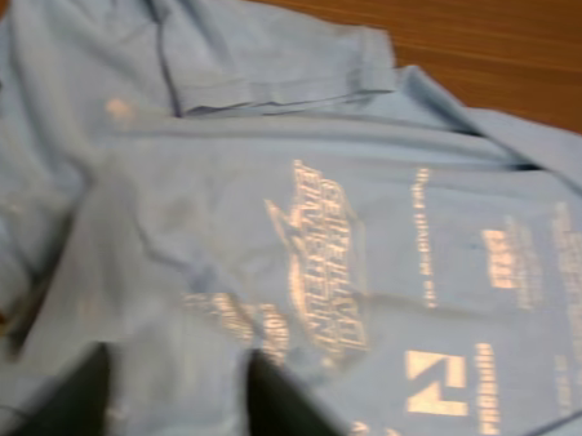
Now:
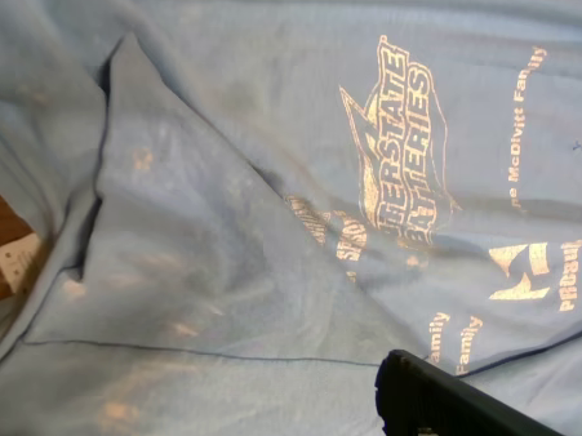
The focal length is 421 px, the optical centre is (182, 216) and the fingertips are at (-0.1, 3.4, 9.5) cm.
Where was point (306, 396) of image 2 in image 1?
out of view
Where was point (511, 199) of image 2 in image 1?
[426, 291]
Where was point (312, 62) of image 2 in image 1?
[241, 180]
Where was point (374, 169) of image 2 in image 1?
[301, 264]
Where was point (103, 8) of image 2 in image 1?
[71, 144]
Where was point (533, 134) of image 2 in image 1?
[437, 235]
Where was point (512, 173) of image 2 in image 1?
[424, 268]
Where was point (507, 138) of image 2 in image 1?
[414, 238]
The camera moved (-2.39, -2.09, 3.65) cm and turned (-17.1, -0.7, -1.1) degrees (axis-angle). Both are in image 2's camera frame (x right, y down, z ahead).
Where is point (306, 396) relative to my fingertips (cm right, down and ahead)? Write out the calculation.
Match in image 1: out of view, so can't triangulate
Estimated depth ≈ 22.6 cm
Right of the camera = (x - centre x) × depth / focal length = (306 - 182) × 22.6 / 421 = 6.7 cm
Down from the camera = (y - centre y) × depth / focal length = (396 - 216) × 22.6 / 421 = 9.7 cm
From the fingertips = (right, down, depth) - fingertips = (6.7, 9.7, 22.6) - (-0.1, 3.4, 9.5) = (6.8, 6.3, 13.1) cm
Between the fingers? no
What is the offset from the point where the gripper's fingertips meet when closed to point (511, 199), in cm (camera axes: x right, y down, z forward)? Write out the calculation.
Match in image 1: (426, 291)
Lens distortion: small
Corrected for the turn = (426, 291) rotated by (17.1, 0.7, 1.1) degrees = (430, 169)
Parallax in x = 430 - 511 = -81 px
Pixels from centre = 430 - 182 = 248 px
Depth = (focal length × move right - pixels from centre × move ahead) / parallax = (421 × (-2.39) - 248 × 3.65) / (-81) = (-1006.19 - 905.2) / (-81) = -1911.39 / (-81) = 23.6 cm
Right of the camera ≈ 18.7 cm
Down from the camera ≈ -1.0 cm
From the fingertips = (right, down, depth) - fingertips = (18.7, -1.0, 23.6) - (-0.1, 3.4, 9.5) = (18.8, -4.4, 14.1) cm
Between the fingers? no
